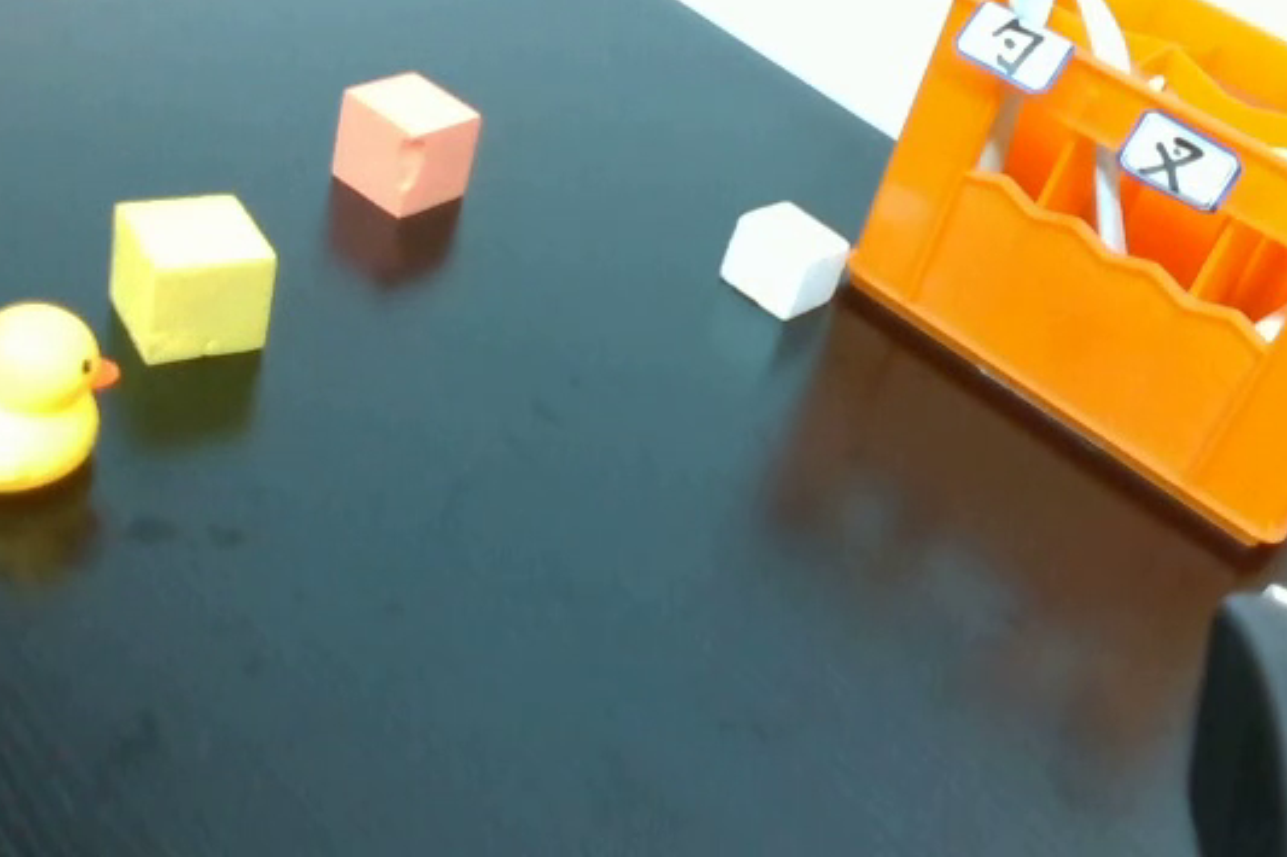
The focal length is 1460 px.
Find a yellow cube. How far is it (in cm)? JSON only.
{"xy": [194, 266], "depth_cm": 42.9}
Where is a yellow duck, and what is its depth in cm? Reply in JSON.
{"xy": [35, 363], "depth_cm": 37.6}
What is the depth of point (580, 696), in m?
0.39
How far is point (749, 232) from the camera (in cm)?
57.6
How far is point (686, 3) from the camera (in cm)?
82.6
